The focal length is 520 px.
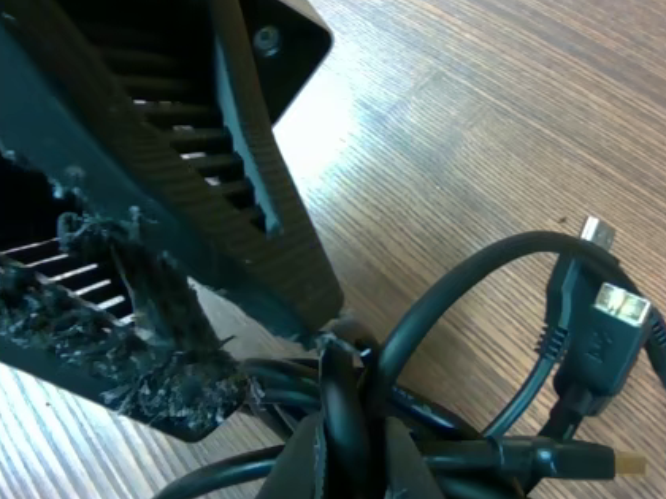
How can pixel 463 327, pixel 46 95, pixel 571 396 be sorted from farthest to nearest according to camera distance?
1. pixel 463 327
2. pixel 571 396
3. pixel 46 95

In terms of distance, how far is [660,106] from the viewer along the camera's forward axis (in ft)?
0.795

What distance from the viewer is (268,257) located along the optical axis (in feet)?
0.249

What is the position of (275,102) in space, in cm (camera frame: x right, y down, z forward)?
(-1.7, -4.5, 15.8)

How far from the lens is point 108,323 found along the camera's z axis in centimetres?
7.6

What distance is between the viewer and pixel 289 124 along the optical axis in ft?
0.935

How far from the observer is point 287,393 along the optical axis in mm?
114

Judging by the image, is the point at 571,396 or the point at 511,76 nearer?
the point at 571,396

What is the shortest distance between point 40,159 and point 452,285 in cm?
7.7

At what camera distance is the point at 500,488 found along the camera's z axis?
0.341 ft

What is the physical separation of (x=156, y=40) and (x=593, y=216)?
0.205m

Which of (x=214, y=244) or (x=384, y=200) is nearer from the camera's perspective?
(x=214, y=244)

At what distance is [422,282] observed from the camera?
23.9 cm

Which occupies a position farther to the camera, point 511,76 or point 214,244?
point 511,76

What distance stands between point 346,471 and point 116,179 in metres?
0.057

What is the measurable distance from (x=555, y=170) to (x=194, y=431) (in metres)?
0.217

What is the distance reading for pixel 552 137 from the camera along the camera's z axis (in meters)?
0.249

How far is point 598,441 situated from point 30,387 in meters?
0.269

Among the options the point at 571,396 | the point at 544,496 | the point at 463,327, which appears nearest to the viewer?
the point at 571,396

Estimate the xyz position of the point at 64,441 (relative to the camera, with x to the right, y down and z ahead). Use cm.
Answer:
(-13.0, 9.3, 25.2)

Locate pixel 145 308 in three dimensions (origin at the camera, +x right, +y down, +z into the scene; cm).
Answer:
(-2.9, 0.9, 8.0)

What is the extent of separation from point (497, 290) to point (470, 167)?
0.211 ft

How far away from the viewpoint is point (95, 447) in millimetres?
247
